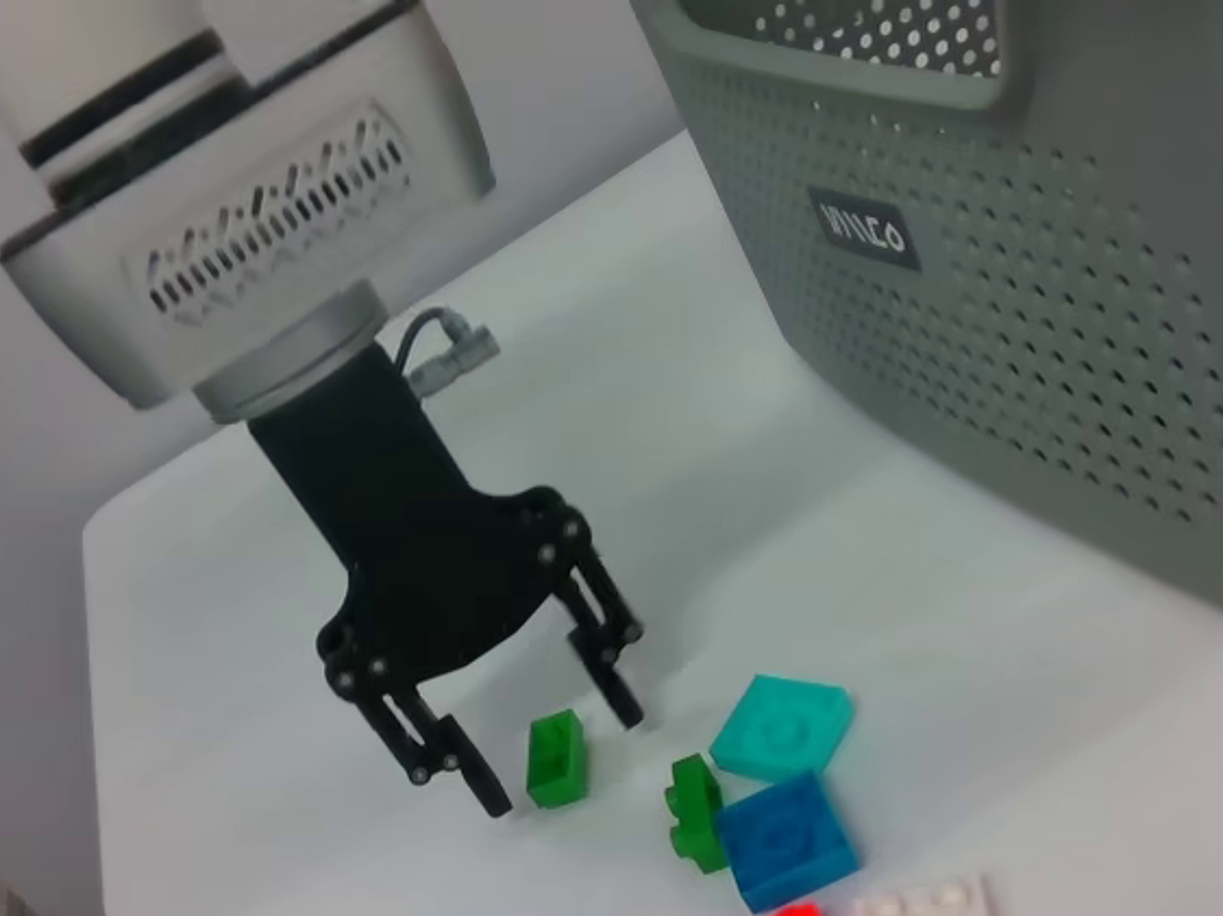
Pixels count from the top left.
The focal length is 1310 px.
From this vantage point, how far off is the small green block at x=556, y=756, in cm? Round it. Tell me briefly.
The small green block at x=556, y=756 appears at a camera distance of 43 cm.
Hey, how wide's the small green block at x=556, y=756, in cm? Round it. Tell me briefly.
To fit around the small green block at x=556, y=756, the fingers should spread 2 cm.
